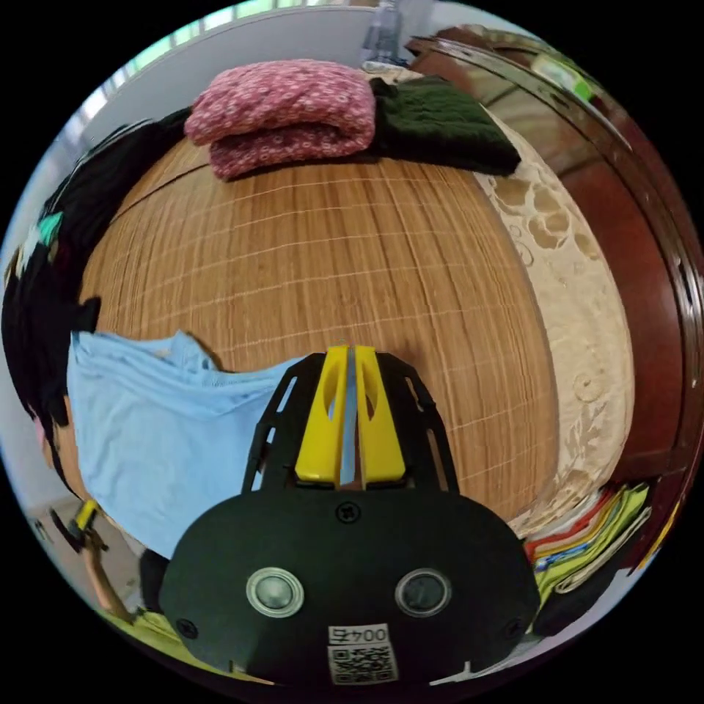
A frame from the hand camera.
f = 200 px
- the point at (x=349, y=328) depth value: 24.6 cm.
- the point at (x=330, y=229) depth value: 26.3 cm.
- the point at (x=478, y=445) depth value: 23.2 cm.
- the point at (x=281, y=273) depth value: 25.0 cm.
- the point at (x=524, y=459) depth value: 23.1 cm.
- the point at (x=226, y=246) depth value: 24.9 cm.
